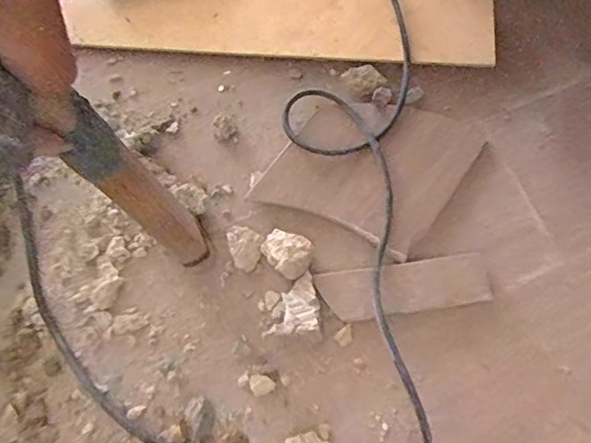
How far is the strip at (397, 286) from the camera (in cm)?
44.3
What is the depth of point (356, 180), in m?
0.479
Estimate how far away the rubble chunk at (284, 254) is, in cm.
44.6
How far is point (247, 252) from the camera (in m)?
0.442
